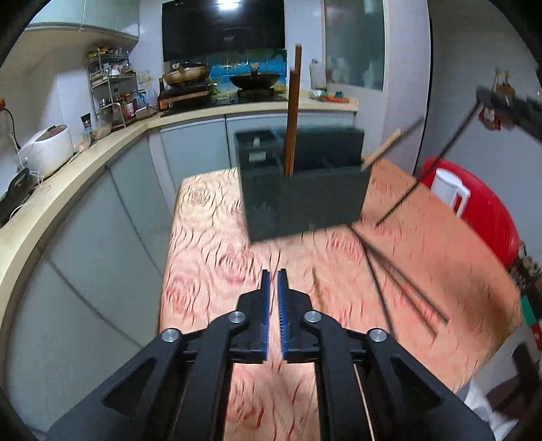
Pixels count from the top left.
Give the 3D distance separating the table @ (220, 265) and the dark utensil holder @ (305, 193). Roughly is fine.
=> around 0.17 metres
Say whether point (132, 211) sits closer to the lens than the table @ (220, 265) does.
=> no
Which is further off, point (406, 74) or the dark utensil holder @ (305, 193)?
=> point (406, 74)
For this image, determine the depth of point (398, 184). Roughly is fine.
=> around 0.49 metres
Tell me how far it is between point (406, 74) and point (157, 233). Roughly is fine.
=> around 1.55 metres
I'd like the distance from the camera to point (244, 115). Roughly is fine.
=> around 1.00 metres
